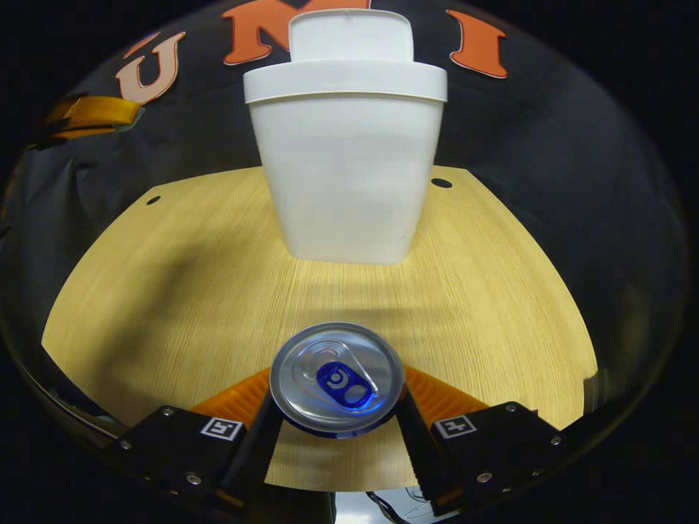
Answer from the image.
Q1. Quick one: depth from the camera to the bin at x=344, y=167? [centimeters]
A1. 21.2

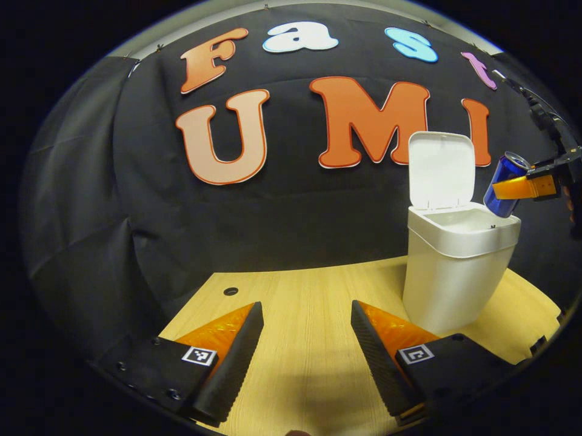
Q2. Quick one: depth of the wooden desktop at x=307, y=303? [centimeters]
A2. 49.5

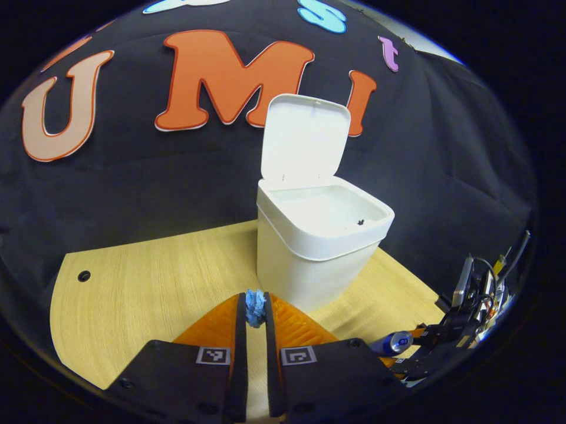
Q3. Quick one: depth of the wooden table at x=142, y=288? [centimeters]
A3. 34.3

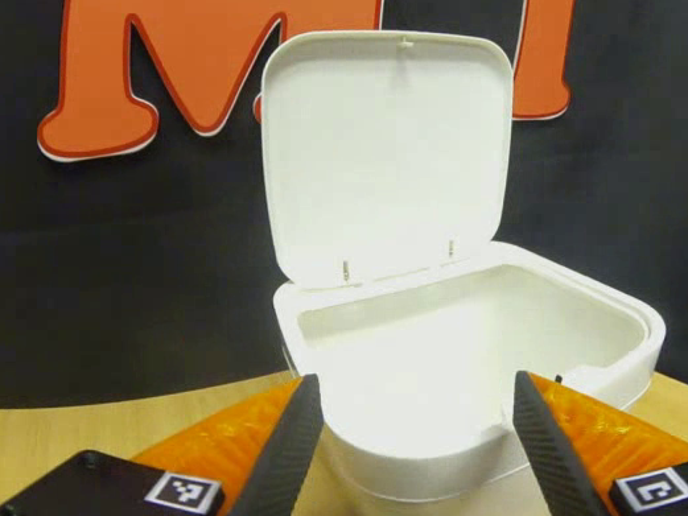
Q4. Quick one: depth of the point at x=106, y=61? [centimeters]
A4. 29.7

